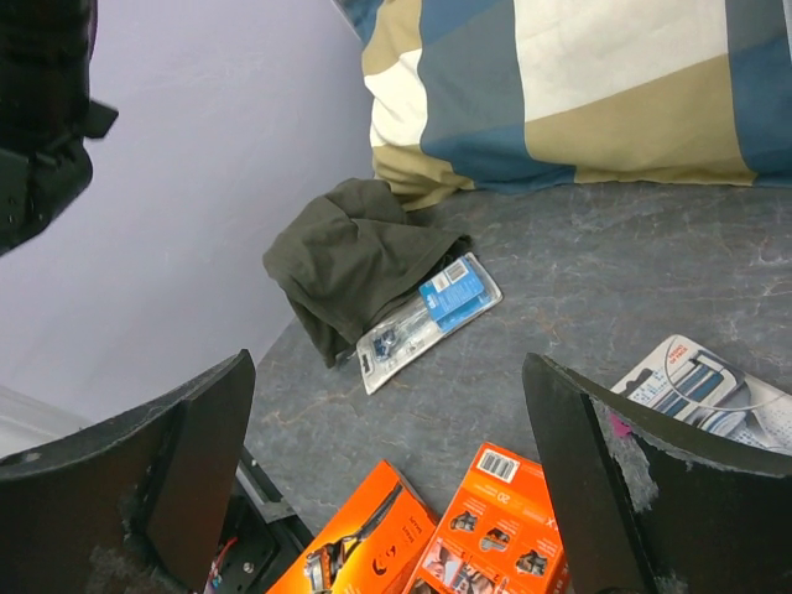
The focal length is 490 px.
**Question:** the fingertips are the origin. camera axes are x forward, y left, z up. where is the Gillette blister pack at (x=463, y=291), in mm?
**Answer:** (410, -82, 29)

